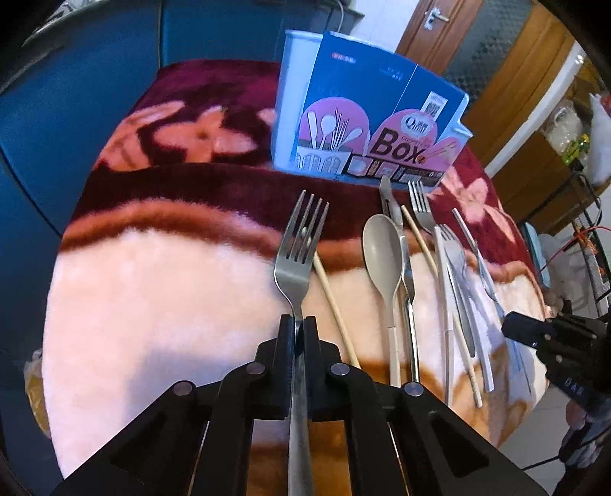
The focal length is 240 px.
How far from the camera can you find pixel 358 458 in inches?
1.58

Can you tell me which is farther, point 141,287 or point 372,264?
point 372,264

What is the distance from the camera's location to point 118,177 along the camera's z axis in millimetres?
148

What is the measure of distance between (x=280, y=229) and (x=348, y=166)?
0.272 ft

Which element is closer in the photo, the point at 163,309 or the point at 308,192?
the point at 163,309

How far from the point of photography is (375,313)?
0.146 meters

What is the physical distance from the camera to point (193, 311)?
12.2 centimetres

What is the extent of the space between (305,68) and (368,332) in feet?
0.574

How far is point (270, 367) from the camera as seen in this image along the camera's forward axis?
83mm

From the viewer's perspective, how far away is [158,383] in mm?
99

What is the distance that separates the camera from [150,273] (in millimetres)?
123

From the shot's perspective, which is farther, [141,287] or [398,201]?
[398,201]

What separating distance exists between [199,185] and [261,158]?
0.228 feet

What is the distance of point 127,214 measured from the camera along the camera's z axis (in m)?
0.135

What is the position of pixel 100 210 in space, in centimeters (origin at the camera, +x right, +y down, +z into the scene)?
(-15.5, -3.9, 13.0)

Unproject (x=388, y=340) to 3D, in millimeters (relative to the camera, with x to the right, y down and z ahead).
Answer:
(57, 52, 139)

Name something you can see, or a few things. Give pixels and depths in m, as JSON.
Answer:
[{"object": "box", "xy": [366, 126], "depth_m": 0.147}, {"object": "steel fork", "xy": [300, 244], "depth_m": 0.149}, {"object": "grey spoon", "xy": [383, 255], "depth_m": 0.157}, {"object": "chopstick", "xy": [334, 301], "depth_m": 0.141}, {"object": "knife", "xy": [404, 275], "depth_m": 0.154}]

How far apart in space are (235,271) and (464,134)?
236 millimetres
